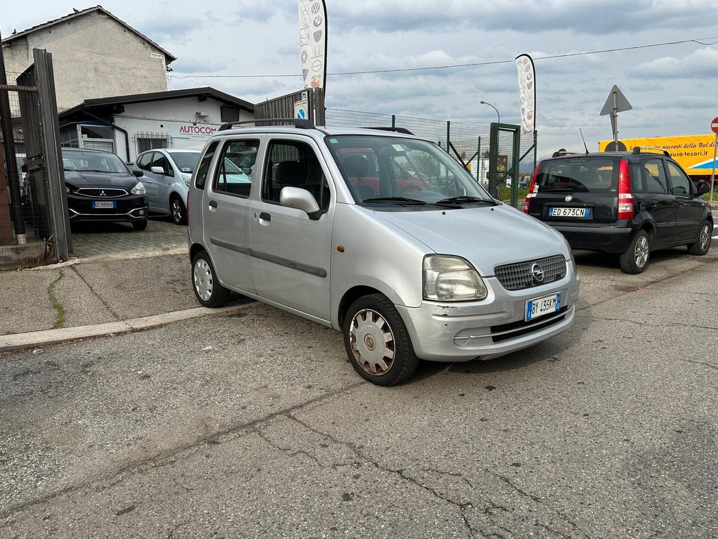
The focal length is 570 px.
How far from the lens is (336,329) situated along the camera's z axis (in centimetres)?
425

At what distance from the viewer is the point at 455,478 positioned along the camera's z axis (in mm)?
2834

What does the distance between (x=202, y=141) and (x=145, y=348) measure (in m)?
17.8

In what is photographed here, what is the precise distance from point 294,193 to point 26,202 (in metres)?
5.81

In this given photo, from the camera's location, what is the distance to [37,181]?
7.89 metres

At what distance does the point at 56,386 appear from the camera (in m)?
4.07

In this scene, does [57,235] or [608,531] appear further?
[57,235]

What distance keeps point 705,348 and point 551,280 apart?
1.83m

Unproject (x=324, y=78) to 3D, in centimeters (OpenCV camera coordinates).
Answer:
(-55, -305, 912)

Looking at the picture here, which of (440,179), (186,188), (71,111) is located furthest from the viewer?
(71,111)

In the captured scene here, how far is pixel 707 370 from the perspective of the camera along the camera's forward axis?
4301 millimetres

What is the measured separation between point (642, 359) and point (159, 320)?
173 inches

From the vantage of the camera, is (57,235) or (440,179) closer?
(440,179)

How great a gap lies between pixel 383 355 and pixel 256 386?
0.95 m

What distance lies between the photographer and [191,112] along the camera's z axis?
2123 cm

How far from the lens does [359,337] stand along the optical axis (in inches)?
157

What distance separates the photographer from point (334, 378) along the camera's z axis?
4176 mm

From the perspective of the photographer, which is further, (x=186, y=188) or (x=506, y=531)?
(x=186, y=188)

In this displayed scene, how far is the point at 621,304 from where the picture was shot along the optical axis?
6.35 meters

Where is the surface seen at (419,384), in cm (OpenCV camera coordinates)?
(42, 81, 399)

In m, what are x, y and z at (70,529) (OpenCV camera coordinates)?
(-1.25, 1.13, 2.47)

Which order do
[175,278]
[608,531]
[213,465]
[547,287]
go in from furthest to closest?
[175,278]
[547,287]
[213,465]
[608,531]

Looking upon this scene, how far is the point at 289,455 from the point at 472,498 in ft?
3.28
